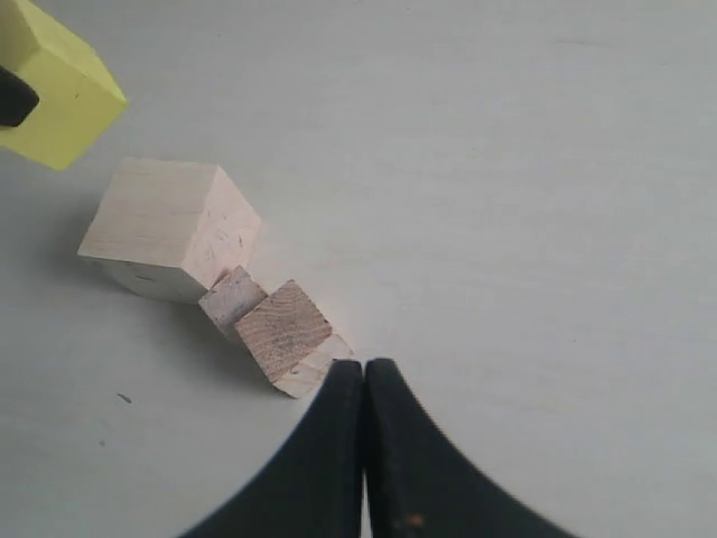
I need the width of the pale wooden cube seen at 173,226. Give it in inches. Leave out the unit.
4.3
From where this photo was taken, how far away is the pale wooden cube seen at 173,226 (inches)? Leave out the unit.
14.2
